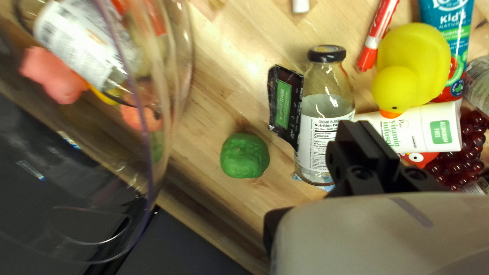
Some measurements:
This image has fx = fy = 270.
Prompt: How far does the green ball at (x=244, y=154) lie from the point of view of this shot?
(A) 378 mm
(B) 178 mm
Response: A

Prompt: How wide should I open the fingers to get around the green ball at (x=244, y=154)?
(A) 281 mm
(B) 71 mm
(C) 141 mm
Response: B

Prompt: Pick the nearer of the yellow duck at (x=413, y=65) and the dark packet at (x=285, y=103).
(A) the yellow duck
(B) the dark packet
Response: A

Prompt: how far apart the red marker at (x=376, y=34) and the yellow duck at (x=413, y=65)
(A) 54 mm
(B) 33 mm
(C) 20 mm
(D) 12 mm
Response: A

